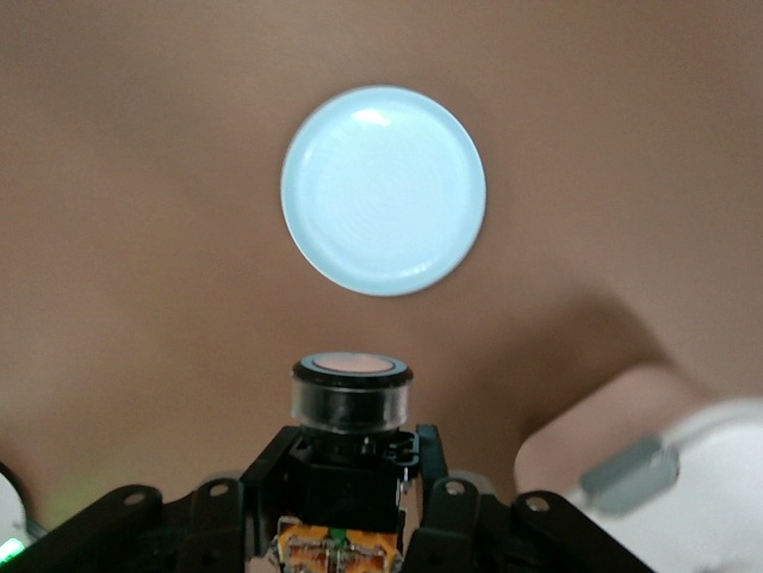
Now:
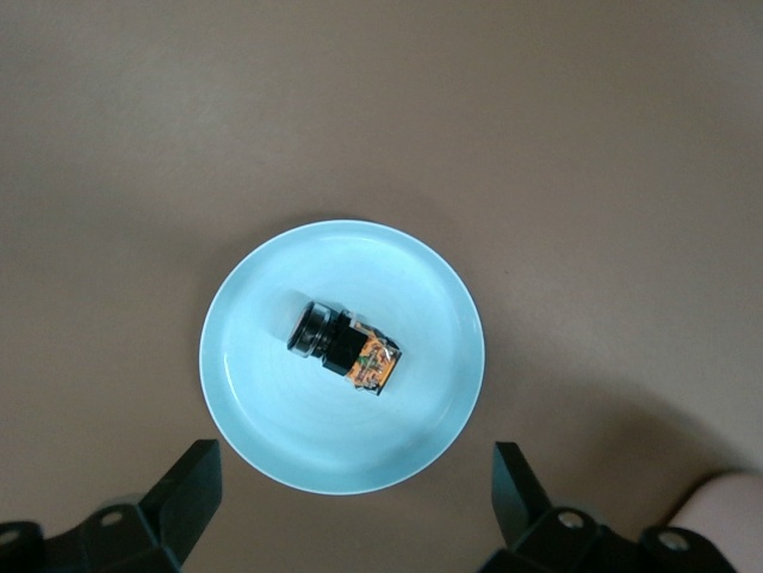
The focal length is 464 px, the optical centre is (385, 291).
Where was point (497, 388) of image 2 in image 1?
[489, 250]
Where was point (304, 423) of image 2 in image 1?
[343, 236]
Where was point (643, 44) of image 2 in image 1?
out of view
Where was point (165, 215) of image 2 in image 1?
[283, 62]
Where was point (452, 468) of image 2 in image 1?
[440, 302]
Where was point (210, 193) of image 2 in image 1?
[317, 53]
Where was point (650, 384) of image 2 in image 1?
[609, 280]
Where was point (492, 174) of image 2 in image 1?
[524, 82]
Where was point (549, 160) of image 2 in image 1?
[570, 80]
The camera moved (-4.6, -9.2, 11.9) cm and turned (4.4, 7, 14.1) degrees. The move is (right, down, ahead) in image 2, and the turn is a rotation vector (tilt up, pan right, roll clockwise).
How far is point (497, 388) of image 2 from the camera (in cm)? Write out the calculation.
Match in image 1: (489, 250)
Lens distortion: small
Without the rotation = (489, 250) rotated by (-4.4, -7, -14.1) degrees = (422, 269)
Parallax in y = 269 - 388 = -119 px
Pixels from centre = 269 - 291 = -22 px
Depth = (focal length × move down - pixels from centre × move ahead) / parallax = (464 × (-9.2) - (-22) × 11.9) / (-119) = (-4268.8 - (-261.8)) / (-119) = -4007 / (-119) = 33.7 cm
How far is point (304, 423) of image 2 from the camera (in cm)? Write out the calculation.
Match in image 1: (343, 236)
Lens distortion: small
Without the rotation = (343, 236) rotated by (-4.4, -7, -14.1) degrees = (278, 290)
Parallax in y = 290 - 423 = -133 px
Pixels from centre = 290 - 291 = -1 px
Depth = (focal length × move down - pixels from centre × move ahead) / parallax = (464 × (-9.2) - (-1) × 11.9) / (-133) = (-4268.8 - (-11.9)) / (-133) = -4256.9 / (-133) = 32.0 cm
